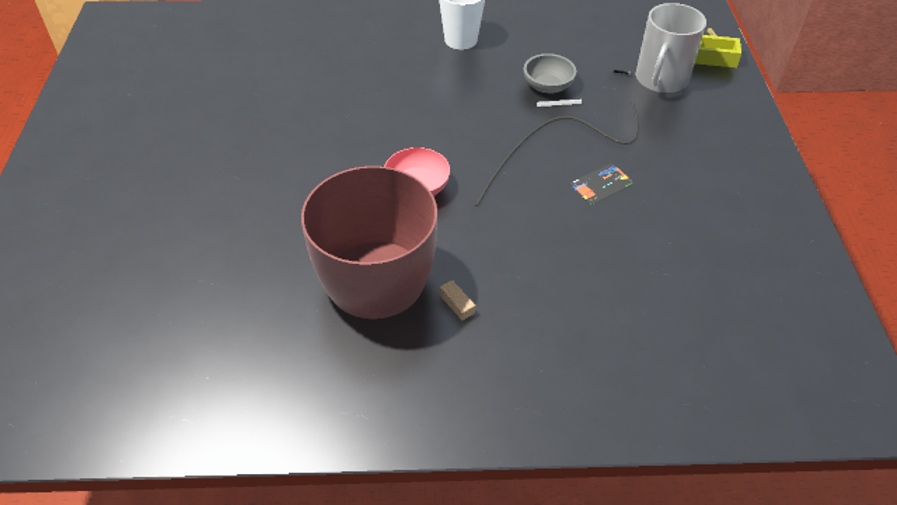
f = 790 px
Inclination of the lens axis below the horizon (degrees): 49
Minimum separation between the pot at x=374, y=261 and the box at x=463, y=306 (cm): 1.8
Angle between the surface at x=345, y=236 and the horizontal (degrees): 76
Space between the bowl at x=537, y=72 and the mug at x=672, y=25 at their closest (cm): 11.4
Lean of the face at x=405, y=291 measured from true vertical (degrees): 9
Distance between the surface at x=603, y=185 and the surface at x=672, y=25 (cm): 35.8
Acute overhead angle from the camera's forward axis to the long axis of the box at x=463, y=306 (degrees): 36
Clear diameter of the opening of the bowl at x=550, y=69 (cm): 8.0
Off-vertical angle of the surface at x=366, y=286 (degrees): 3
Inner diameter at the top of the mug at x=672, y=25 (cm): 8.6
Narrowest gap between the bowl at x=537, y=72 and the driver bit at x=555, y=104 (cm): 1.6
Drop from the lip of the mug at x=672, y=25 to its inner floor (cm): 11.2
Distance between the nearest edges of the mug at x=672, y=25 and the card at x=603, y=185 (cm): 18.1
